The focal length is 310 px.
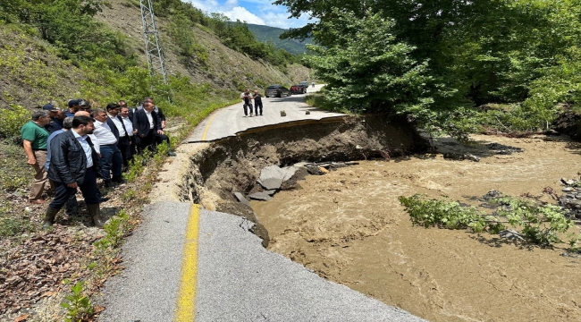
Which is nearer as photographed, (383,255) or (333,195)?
(383,255)

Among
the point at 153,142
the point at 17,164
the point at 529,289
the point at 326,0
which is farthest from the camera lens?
the point at 326,0

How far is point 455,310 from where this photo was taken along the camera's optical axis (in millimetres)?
4199

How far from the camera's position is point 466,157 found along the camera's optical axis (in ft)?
45.2

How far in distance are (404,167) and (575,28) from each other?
15656 millimetres

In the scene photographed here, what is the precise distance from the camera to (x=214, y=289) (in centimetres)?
317

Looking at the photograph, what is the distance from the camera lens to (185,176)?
24.0 feet

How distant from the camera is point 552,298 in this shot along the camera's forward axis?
426 centimetres

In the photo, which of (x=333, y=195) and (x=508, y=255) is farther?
(x=333, y=195)

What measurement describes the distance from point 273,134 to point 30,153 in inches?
328

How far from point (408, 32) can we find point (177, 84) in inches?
684

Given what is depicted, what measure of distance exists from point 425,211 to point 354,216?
5.76 feet

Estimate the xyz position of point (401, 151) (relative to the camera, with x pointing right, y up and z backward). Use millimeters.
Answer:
(5303, 447, -14617)

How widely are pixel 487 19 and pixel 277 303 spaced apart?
16.7m

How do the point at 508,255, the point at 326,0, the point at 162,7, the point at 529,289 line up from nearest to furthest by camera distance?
the point at 529,289 < the point at 508,255 < the point at 326,0 < the point at 162,7

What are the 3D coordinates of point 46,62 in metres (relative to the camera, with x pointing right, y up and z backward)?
(-11.49, 4.64, -14.42)

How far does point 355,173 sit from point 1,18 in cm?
1890

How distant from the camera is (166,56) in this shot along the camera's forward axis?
3105cm

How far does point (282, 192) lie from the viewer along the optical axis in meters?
10.4

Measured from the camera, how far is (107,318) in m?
2.76

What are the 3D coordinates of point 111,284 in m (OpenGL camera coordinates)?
(-1.89, -1.30, -3.23)

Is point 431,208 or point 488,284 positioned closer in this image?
point 488,284

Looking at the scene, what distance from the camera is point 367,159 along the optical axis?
1414 centimetres
